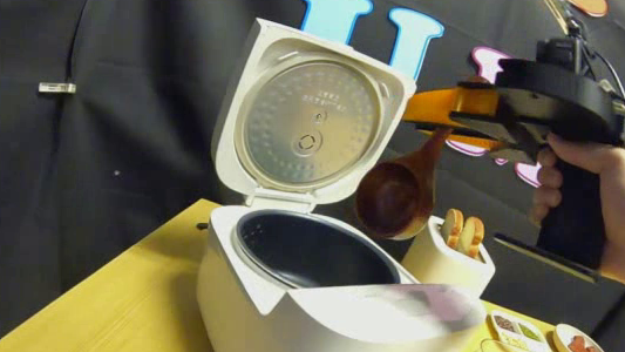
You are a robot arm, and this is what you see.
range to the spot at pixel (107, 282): 17.4 inches
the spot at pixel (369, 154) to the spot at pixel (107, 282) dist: 16.9 inches
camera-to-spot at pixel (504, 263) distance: 33.5 inches
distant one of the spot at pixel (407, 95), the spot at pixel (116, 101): the spot at pixel (116, 101)
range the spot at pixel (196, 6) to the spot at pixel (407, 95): 22.8 inches
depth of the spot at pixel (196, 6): 30.7 inches
